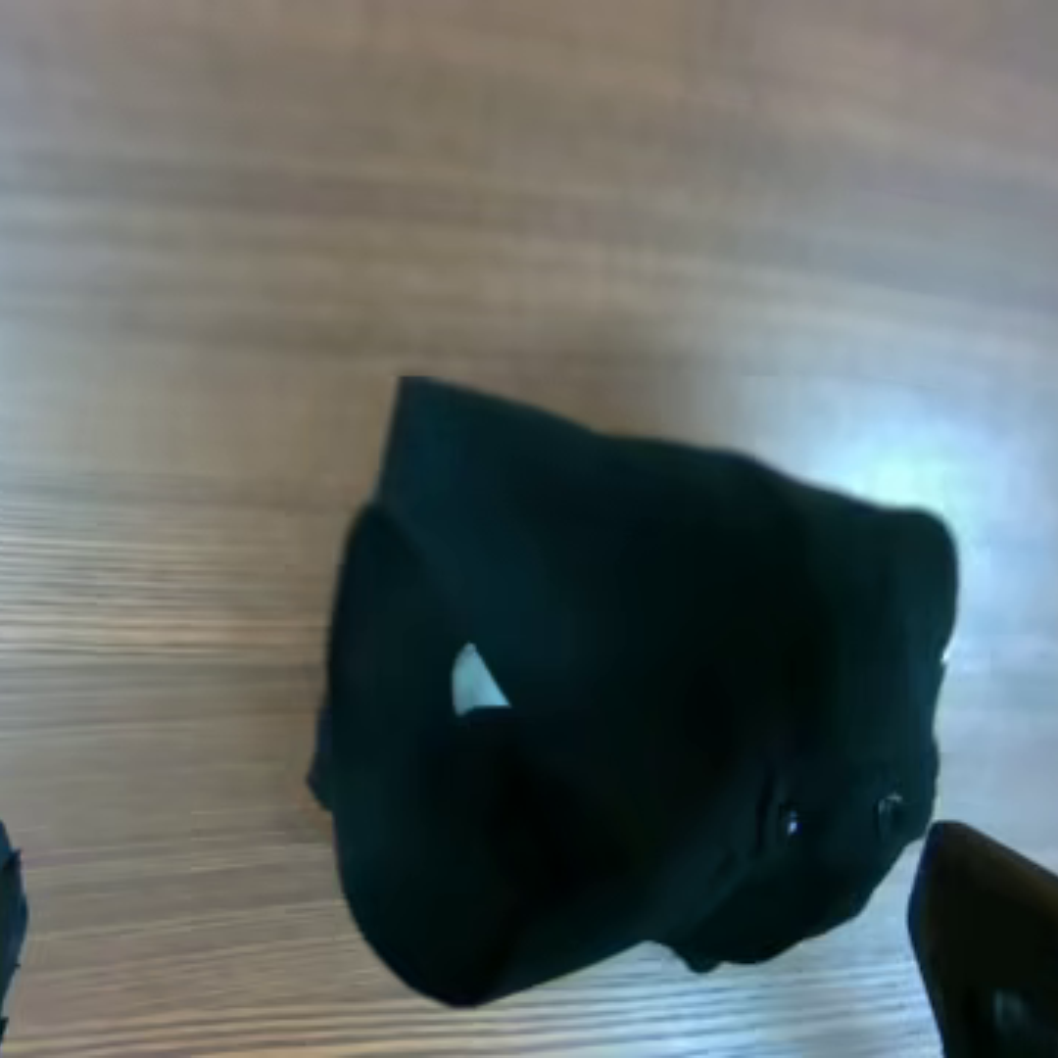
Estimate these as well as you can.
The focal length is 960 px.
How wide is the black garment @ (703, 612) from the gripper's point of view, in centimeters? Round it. 20cm.
